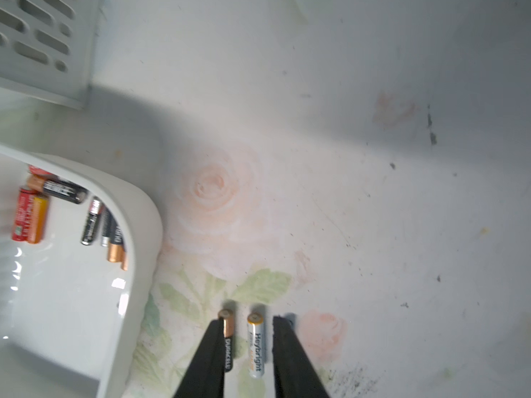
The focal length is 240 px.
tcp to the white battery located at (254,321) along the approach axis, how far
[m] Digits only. 0.075
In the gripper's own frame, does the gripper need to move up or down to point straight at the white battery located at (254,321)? down
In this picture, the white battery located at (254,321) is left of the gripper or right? right
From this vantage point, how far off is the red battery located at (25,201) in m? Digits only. 0.219
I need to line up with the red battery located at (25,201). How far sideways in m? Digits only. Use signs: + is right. -0.197
